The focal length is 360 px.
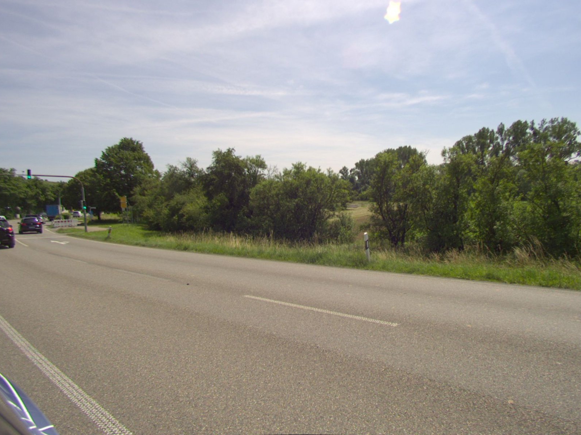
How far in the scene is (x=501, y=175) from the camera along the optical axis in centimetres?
1553

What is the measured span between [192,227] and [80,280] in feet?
84.3

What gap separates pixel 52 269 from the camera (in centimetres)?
1162

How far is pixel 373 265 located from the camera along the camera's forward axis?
10275 mm

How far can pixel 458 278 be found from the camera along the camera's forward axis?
27.0 feet

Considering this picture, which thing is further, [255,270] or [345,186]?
[345,186]

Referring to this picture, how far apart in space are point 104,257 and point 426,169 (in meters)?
14.4

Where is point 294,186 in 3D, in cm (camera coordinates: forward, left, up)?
(2212, -25, 181)

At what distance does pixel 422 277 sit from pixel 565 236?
8.57 metres

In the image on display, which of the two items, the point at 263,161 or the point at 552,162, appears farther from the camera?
the point at 263,161

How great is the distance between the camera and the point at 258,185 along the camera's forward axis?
90.1ft

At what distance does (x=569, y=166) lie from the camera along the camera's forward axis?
13.4 m

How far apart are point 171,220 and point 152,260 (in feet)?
76.9

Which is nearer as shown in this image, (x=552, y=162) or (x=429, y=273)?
(x=429, y=273)

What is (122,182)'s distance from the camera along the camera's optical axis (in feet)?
204

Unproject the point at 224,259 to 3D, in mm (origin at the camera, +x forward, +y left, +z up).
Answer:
(13343, 2419, -1494)

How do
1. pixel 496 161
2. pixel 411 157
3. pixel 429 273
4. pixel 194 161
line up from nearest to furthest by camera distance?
1. pixel 429 273
2. pixel 496 161
3. pixel 411 157
4. pixel 194 161

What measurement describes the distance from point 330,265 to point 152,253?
8.94 meters

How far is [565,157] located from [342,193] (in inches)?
474

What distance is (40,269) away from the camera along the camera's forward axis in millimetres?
11664

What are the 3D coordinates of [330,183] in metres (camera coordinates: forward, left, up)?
(22.40, -2.52, 2.06)

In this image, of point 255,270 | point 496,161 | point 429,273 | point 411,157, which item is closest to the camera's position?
point 429,273

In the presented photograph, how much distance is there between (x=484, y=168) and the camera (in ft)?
51.4
